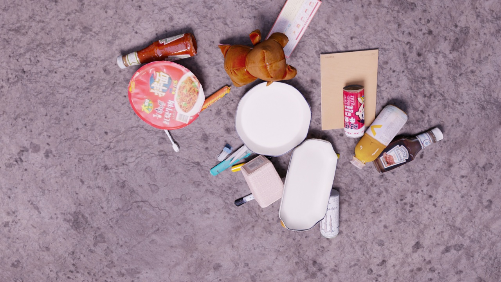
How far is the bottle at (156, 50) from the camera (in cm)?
92.0
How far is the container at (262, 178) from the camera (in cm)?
101.7
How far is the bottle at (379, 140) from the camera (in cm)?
97.4
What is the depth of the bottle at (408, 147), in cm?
100.9
